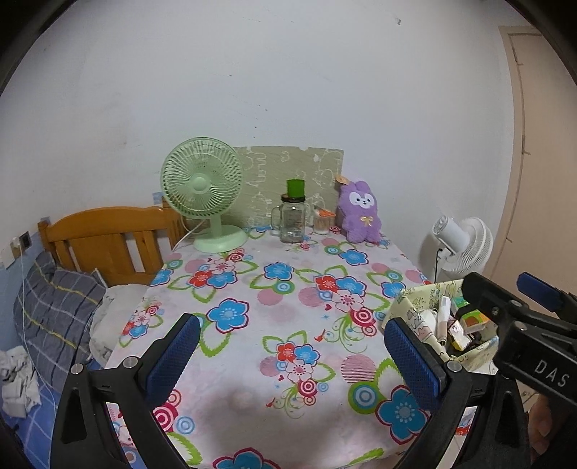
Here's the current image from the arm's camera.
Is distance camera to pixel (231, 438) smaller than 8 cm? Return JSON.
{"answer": false}
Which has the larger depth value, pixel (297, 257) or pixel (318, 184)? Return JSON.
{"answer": "pixel (318, 184)"}
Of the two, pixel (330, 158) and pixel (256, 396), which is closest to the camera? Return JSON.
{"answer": "pixel (256, 396)"}
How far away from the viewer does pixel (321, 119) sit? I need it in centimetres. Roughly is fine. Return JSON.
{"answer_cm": 65}
